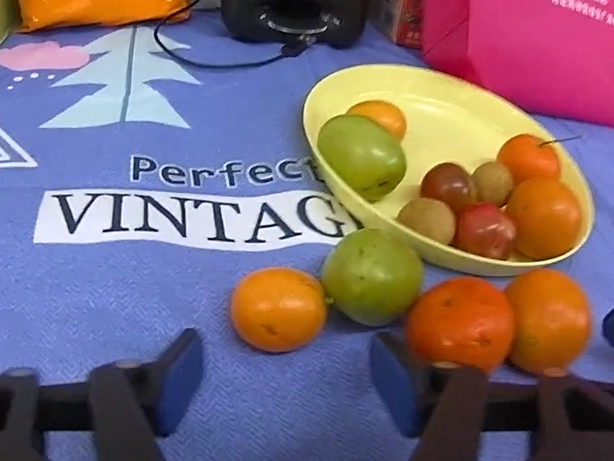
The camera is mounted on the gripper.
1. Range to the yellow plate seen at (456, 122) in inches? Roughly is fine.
13
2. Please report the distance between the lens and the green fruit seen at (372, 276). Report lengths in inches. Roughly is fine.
7
